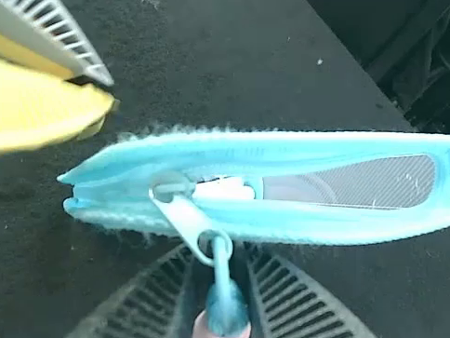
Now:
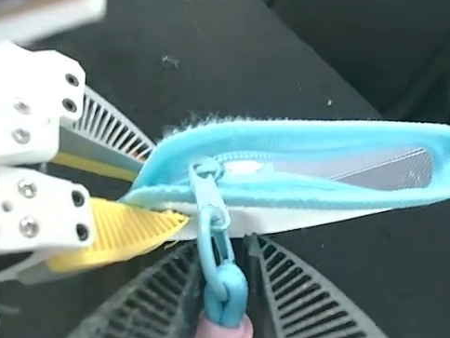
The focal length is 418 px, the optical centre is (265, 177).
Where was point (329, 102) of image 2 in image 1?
[319, 62]
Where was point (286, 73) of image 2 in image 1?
[277, 26]
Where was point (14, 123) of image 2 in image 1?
out of view
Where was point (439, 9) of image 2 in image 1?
out of view
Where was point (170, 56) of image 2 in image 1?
out of view
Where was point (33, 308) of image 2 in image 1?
out of view
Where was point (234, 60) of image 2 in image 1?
[221, 7]
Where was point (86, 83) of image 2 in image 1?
hidden
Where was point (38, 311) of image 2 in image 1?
out of view
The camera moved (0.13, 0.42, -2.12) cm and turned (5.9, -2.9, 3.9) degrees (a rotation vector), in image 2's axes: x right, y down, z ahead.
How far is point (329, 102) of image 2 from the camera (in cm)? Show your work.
Match in image 1: (319, 62)
Lens distortion: small
Without the rotation = (319, 62) rotated by (-5.9, 2.9, -3.9) degrees = (333, 102)
Shift in x = 333 - 329 = 4 px, too small to triangulate
Estimated depth ≈ 44.6 cm
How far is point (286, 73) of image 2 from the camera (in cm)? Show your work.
Match in image 1: (277, 26)
Lens distortion: small
Without the rotation = (277, 26) rotated by (-5.9, 2.9, -3.9) degrees = (289, 72)
Shift in x = 289 - 286 = 3 px, too small to triangulate
Estimated depth ≈ 44.9 cm
